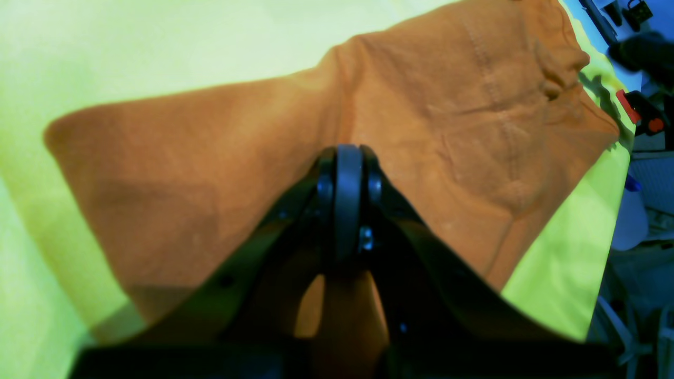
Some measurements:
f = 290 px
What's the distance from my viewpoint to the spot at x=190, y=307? 2.2 inches
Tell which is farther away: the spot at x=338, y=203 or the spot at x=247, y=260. the spot at x=338, y=203
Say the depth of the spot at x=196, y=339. 1.9 inches
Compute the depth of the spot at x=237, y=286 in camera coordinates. 2.4 inches
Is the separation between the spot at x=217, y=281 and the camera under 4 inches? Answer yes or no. yes
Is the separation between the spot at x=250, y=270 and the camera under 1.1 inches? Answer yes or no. no
